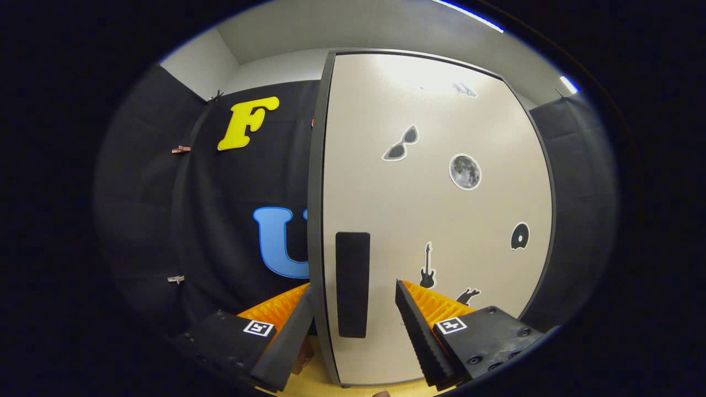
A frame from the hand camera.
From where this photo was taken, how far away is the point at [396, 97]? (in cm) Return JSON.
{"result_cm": 17.9}
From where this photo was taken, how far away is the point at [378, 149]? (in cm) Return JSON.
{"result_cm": 17.3}
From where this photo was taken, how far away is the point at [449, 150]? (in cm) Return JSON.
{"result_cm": 17.3}
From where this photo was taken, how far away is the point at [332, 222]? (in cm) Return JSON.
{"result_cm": 16.4}
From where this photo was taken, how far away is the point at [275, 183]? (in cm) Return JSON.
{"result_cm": 58.7}
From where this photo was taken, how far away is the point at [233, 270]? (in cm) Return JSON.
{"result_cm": 54.1}
